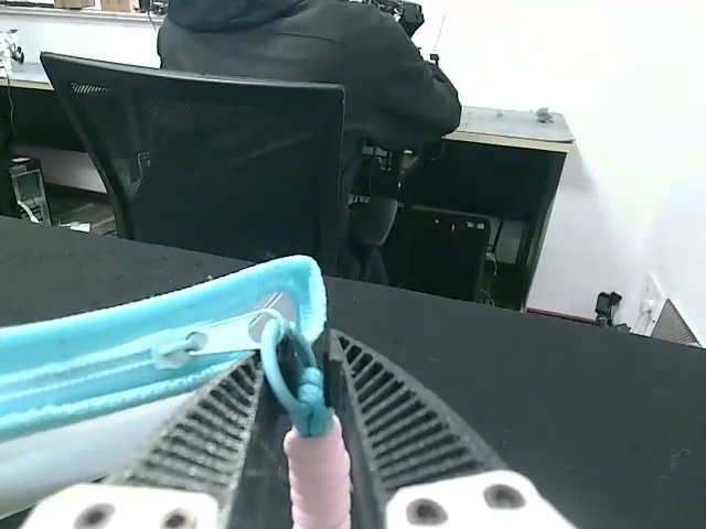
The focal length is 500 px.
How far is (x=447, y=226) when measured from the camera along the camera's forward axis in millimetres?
1445

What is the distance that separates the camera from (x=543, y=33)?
147.0 cm

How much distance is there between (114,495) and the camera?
0.074 m

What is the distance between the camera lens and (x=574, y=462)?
0.301m

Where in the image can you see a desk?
(512, 123)

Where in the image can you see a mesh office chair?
(211, 154)

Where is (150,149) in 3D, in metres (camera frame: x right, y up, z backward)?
(-0.297, 0.163, -0.704)

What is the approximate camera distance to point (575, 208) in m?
1.553

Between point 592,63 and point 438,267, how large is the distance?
28.79 inches

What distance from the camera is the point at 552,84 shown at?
1.512 metres

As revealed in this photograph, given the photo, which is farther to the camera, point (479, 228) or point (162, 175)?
point (479, 228)

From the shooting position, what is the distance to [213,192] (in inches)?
28.96

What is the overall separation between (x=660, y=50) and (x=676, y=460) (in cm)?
137.3

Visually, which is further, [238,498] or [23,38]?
[23,38]

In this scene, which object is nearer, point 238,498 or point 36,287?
point 238,498

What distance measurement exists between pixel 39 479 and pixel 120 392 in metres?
0.035

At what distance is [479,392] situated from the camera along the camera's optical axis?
1.154 feet

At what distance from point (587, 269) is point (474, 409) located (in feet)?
4.669

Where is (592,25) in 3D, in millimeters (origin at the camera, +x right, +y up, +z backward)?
(650, 672, -1402)
